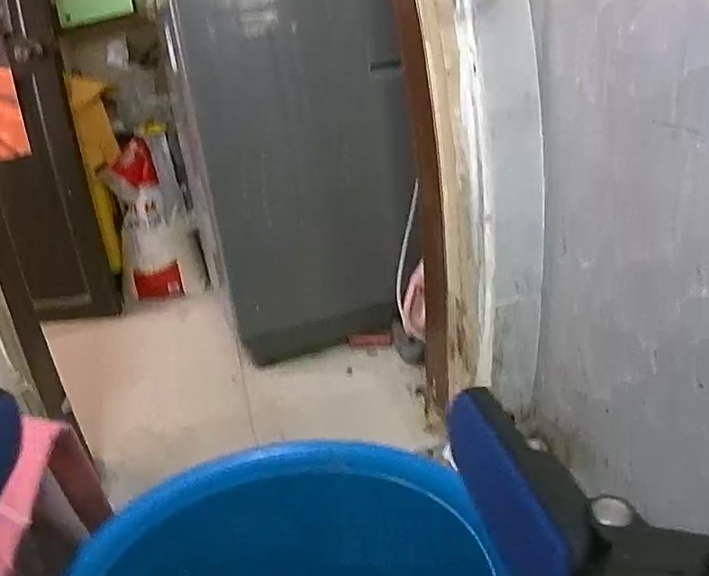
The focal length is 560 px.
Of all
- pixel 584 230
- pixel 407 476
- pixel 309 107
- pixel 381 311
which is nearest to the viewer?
pixel 407 476

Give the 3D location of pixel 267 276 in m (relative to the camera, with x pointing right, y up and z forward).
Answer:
(-0.177, 0.024, 1.115)

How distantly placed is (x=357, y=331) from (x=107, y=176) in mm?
842

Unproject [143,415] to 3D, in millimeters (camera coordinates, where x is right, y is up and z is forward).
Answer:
(-431, -274, 1080)

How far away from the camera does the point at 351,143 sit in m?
1.065

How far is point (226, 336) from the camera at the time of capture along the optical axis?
1347mm

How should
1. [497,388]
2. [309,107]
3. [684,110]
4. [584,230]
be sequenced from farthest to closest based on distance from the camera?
[309,107] > [497,388] > [584,230] > [684,110]

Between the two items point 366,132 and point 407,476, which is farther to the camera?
point 366,132

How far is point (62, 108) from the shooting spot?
1243 mm

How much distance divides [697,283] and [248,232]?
31.82 inches

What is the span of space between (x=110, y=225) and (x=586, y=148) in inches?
52.13

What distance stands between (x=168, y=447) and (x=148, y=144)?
0.910 meters

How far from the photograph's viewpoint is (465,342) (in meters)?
0.881

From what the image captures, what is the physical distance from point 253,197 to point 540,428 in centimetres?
68.1

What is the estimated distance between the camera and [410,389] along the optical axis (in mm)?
1091

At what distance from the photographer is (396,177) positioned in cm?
112.3

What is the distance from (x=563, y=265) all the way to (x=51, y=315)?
1370 mm

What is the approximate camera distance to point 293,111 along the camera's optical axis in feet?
3.288

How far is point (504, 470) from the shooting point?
99mm

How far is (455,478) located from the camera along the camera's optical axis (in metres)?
0.325

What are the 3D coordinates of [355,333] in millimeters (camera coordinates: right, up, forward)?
(3, -102, 1242)

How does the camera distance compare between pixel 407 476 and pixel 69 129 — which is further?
pixel 69 129

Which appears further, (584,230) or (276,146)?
(276,146)
